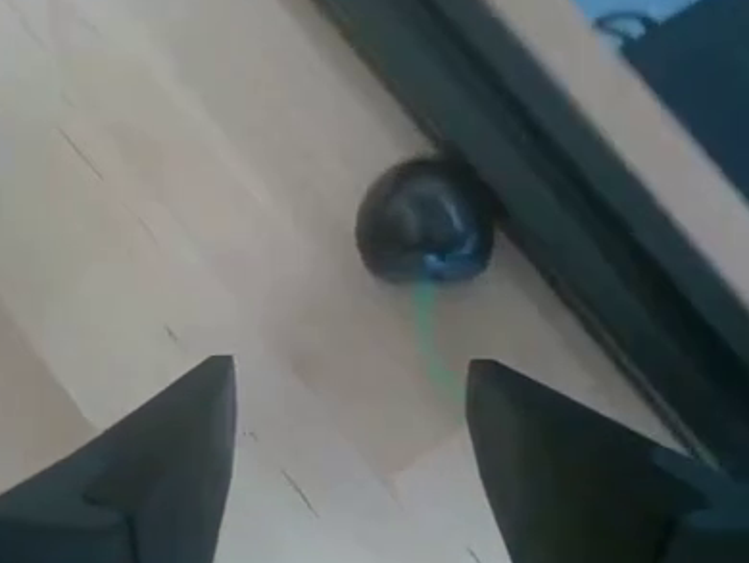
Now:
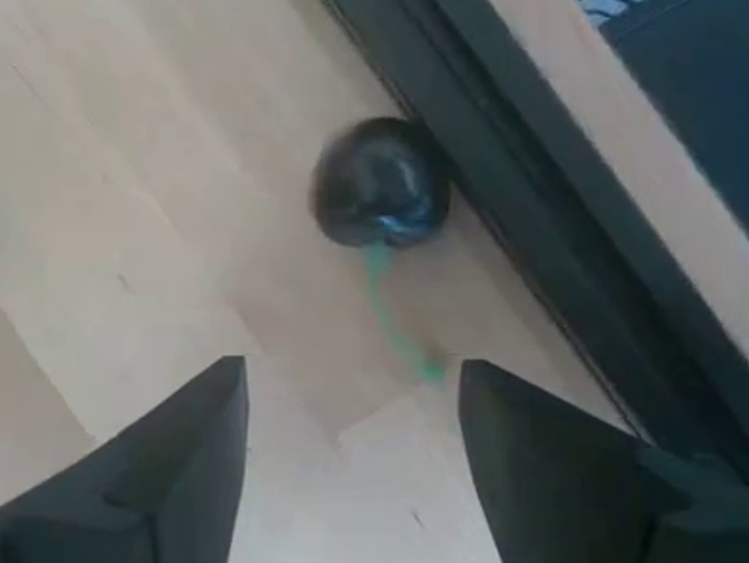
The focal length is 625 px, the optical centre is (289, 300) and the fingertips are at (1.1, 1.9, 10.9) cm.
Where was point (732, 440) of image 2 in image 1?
out of view
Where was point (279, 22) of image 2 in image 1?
[317, 76]
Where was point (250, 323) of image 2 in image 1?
[298, 370]
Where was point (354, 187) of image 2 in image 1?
[398, 224]
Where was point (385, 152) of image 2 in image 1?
[427, 190]
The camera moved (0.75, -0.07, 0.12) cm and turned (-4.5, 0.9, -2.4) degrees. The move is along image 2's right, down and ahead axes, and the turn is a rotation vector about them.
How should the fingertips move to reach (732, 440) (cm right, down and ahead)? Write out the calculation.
In image 1: out of view, so can't triangulate
Depth ≈ 10.3 cm
Right of the camera = (x - centre x) * depth / focal length = (732 - 289) * 10.3 / 625 = 7.3 cm
Down from the camera = (y - centre y) * depth / focal length = (440 - 300) * 10.3 / 625 = 2.3 cm
From the fingertips = (right, down, depth) - fingertips = (7.3, 2.3, 10.3) - (1.1, 1.9, 10.9) = (6.2, 0.4, -0.6) cm
Would closing now pinch that exact spot? no
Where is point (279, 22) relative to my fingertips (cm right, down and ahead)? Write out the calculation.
In image 1: (317, 76)
Lens distortion: small
Corrected for the turn = (317, 76) rotated by (4.5, -0.9, 2.4) degrees = (319, 20)
Parallax in x = 319 - 279 = 40 px
Pixels from centre = 319 - 289 = 30 px
Depth = (focal length * move right - pixels from centre * move ahead) / parallax = (625 * 0.75 - 30 * 0.12) / 40 = (468.75 - 3.6) / 40 = 465.15 / 40 = 11.6 cm
Right of the camera = (x - centre x) * depth / focal length = (279 - 289) * 11.6 / 625 = -0.2 cm
Down from the camera = (y - centre y) * depth / focal length = (22 - 300) * 11.6 / 625 = -5.2 cm
From the fingertips = (right, down, depth) - fingertips = (-0.2, -5.2, 11.6) - (1.1, 1.9, 10.9) = (-1.3, -7.1, 0.7) cm
Would closing now pinch that exact spot? no
